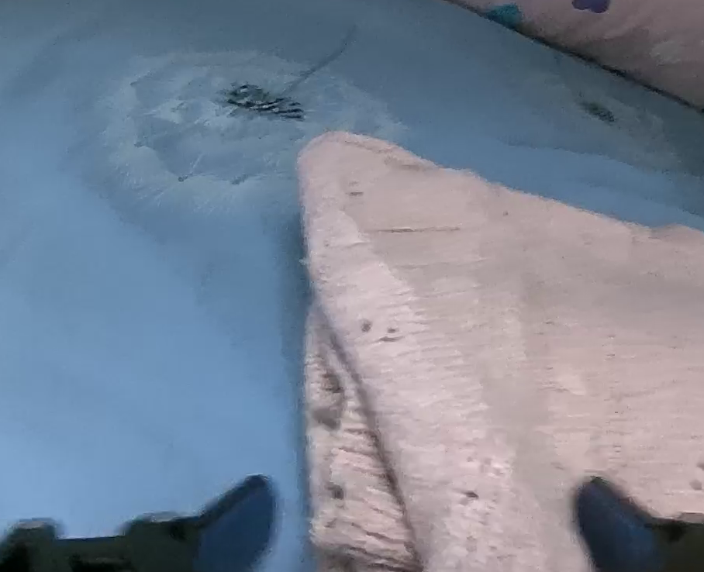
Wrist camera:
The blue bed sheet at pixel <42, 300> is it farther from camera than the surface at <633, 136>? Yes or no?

No.

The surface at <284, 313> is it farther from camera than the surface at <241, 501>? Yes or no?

Yes.

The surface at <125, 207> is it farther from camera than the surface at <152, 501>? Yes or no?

Yes.

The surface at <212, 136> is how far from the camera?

The surface at <212, 136> has a depth from the camera of 28.4 cm.

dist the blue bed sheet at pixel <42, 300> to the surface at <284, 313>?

The distance of the blue bed sheet at pixel <42, 300> from the surface at <284, 313> is about 9.0 cm.

